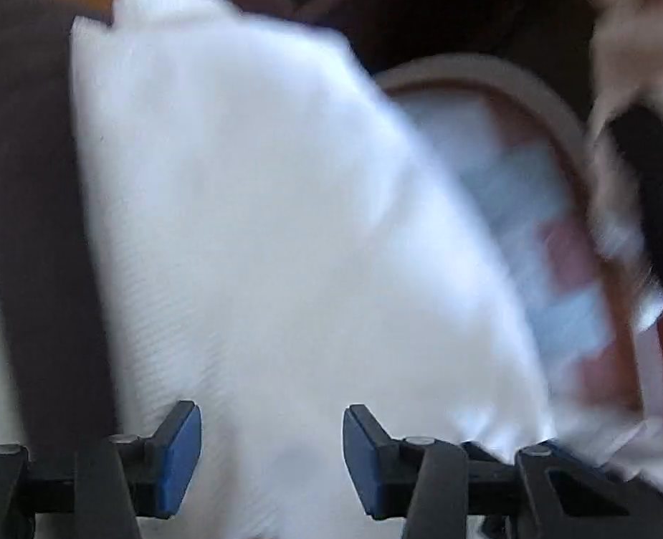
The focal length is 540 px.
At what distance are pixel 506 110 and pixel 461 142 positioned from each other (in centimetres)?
5.2

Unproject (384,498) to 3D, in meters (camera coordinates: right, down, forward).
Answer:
(0.012, 0.047, 0.102)

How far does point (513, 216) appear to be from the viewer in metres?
0.46

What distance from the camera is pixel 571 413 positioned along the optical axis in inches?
18.28

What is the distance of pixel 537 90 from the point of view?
43.2 cm

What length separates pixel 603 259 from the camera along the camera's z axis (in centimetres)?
42.8

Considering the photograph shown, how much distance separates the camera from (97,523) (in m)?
0.07

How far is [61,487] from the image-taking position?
86 mm

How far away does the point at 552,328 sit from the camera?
460 mm

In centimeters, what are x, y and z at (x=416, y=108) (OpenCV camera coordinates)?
(8.0, -14.8, 47.6)

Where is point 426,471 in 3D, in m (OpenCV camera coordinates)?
(0.018, 0.037, 0.094)

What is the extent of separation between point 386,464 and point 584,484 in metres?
0.04

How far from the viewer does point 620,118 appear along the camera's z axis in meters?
0.29

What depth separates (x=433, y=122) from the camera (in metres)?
0.47
